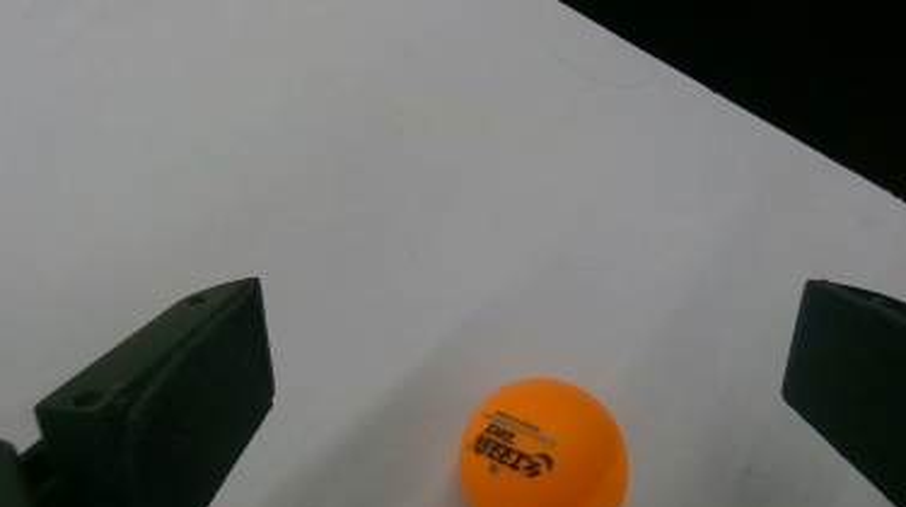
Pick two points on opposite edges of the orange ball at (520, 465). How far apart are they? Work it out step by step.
Physical size ≈ 3.7 cm
Edge pixels: (460, 465), (626, 465)
Apparent size = 626 - 460 = 166 px
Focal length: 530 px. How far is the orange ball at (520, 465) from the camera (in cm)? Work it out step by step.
Depth = focal length · physical size / apparent size = 530 · 3.7 / 166 = 11.8 cm
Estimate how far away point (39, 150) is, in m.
0.172
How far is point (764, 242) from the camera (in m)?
0.213
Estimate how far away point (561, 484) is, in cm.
10.9
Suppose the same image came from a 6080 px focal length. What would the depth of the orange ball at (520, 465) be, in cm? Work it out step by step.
Depth = focal length · physical size / apparent size = 6080 · 3.7 / 166 = 135.5 cm
